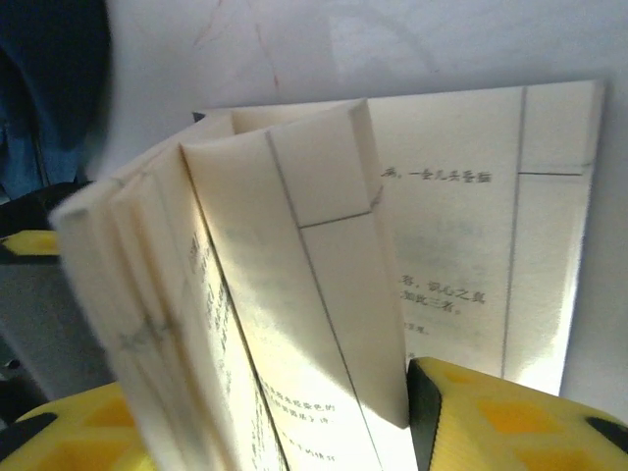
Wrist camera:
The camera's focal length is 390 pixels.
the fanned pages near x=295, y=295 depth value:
7.6 cm
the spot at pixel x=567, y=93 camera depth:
7.5 cm
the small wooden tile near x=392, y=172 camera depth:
small wooden tile not visible
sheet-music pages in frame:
no
